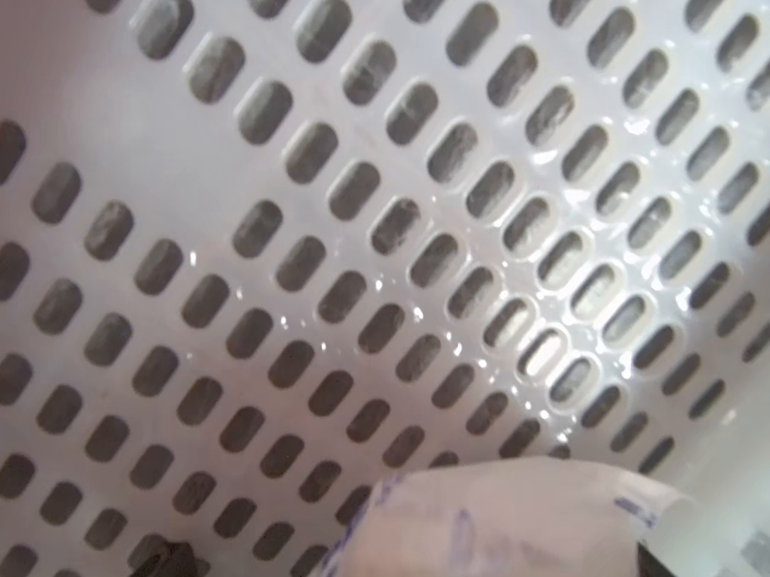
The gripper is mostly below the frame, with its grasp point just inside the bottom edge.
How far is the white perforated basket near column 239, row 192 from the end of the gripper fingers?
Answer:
From the fingertips, the distance to the white perforated basket near column 239, row 192 comes to 7.3 cm.
